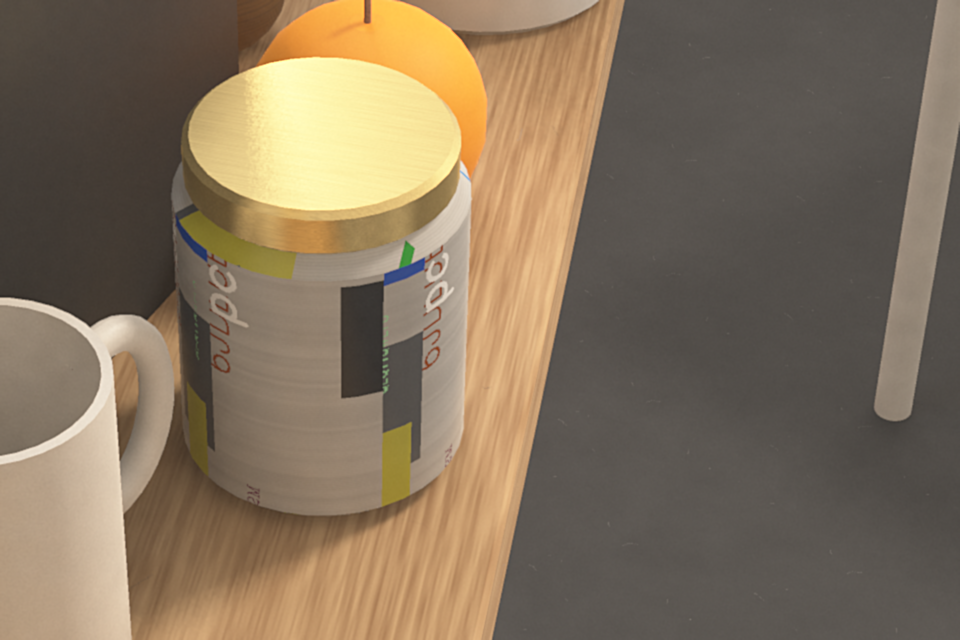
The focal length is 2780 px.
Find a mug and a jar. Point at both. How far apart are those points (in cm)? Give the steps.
Mug: pixel (72, 469), depth ≈ 69.9 cm
Jar: pixel (322, 285), depth ≈ 75.4 cm
Difference in the image plane ≈ 7.6 cm
Depth difference = 75.4 − 69.9 = 5.5 cm
Total distance = √(difference in the image plane² + depth difference²) = √(7.6² + 5.5²) = 9.4 cm
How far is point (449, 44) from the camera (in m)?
0.90
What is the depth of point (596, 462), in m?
2.05
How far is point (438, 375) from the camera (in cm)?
79.6
